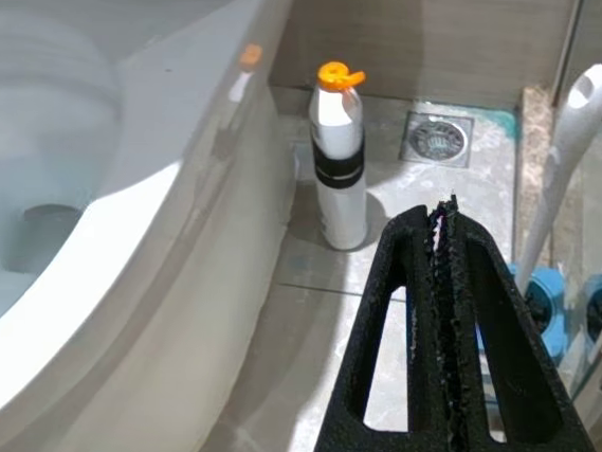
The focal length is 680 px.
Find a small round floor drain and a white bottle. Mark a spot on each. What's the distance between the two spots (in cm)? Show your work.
Small round floor drain: at (435, 138), depth ≈ 97.1 cm
White bottle: at (336, 103), depth ≈ 68.6 cm
Gap across the image ≈ 13.1 cm
Depth gap = 97.1 - 68.6 = 28.5 cm
Total distance = sqrt(gap across the image^2 + depth gap^2) = sqrt(13.1^2 + 28.5^2) = 31.4 cm
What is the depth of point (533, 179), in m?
0.866
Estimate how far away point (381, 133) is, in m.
0.974
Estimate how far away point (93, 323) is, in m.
0.383
